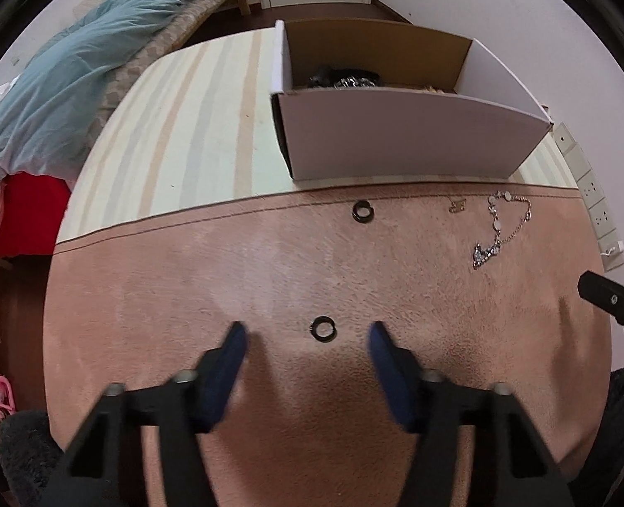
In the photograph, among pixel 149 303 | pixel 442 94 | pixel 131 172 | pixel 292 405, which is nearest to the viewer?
pixel 442 94

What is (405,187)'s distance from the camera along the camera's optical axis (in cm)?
15.8

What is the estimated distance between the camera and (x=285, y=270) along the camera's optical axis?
14.3 centimetres

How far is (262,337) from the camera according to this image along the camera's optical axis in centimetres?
13.0

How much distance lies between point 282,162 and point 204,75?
0.190 metres

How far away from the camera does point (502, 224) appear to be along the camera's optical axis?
0.147m

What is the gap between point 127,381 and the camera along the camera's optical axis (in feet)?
0.395

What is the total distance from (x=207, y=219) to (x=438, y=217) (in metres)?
0.150

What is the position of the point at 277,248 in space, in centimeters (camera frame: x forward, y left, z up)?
(14.7, 2.0, 0.3)

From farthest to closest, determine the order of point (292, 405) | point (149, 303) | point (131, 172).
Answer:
point (131, 172)
point (149, 303)
point (292, 405)

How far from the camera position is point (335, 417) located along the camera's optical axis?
11.4 cm

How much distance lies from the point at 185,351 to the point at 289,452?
83 millimetres

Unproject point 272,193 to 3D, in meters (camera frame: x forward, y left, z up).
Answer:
(0.161, 0.026, 0.039)

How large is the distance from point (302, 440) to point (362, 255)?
0.109 metres

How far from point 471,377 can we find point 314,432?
0.312 feet

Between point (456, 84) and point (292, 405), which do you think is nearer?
point (292, 405)

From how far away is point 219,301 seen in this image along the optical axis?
13.8 cm

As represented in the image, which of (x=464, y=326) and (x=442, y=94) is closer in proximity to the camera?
(x=442, y=94)

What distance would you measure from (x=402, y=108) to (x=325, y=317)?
114 mm

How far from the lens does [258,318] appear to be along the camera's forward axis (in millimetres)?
134

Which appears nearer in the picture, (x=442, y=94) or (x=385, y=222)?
(x=442, y=94)

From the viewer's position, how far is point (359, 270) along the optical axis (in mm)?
141

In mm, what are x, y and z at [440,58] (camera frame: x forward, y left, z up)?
(163, -120, 182)
